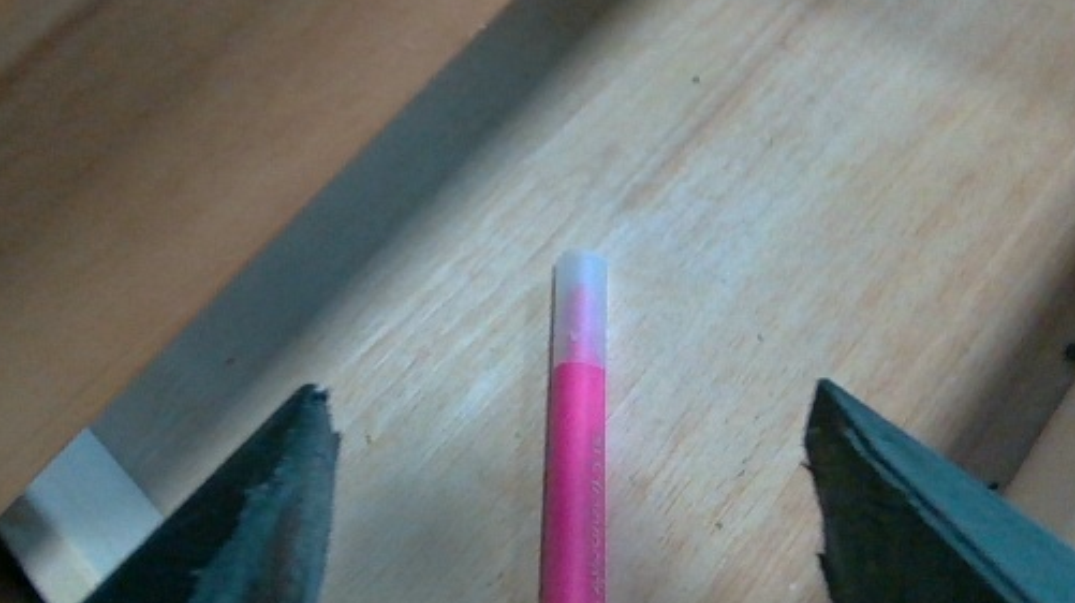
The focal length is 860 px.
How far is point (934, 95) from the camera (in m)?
0.275
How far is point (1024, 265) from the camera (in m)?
0.243
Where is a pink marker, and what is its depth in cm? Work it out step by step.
Location: (573, 475)
Edge pixels: (546, 503), (604, 503)
Size in the image = 604 − 546 = 58 px
True size ≈ 1.6 cm
Depth = focal length × true size ÷ size in the image = 860 × 1.6 ÷ 58 = 23.7 cm
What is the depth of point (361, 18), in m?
0.130
